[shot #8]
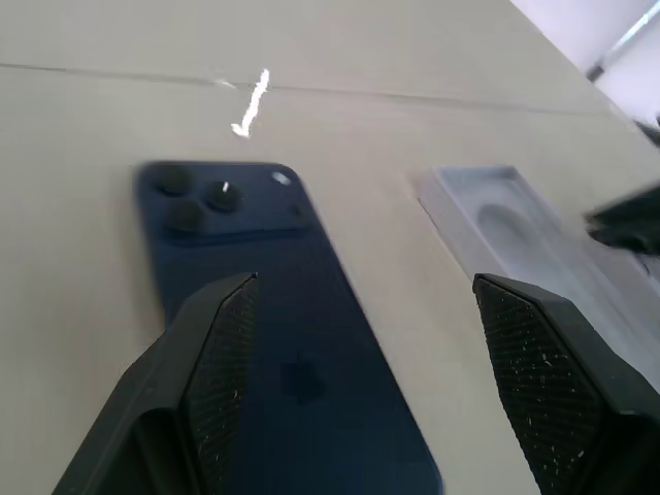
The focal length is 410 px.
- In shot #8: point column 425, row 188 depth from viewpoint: 0.263 meters
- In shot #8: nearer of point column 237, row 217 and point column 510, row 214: point column 237, row 217
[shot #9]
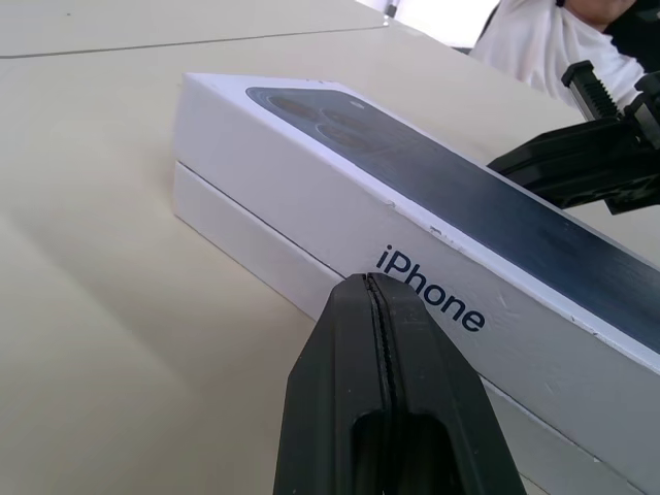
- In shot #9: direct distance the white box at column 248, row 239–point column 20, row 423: 0.069 meters
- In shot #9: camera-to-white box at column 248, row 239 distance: 0.122 meters
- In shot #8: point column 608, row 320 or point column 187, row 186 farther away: point column 608, row 320
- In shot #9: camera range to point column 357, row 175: 0.097 meters
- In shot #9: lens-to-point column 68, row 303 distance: 0.105 meters
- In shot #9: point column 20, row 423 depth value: 0.082 meters
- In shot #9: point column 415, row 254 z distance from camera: 0.094 meters
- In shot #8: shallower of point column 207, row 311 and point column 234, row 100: point column 207, row 311
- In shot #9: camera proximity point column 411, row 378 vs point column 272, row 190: point column 411, row 378
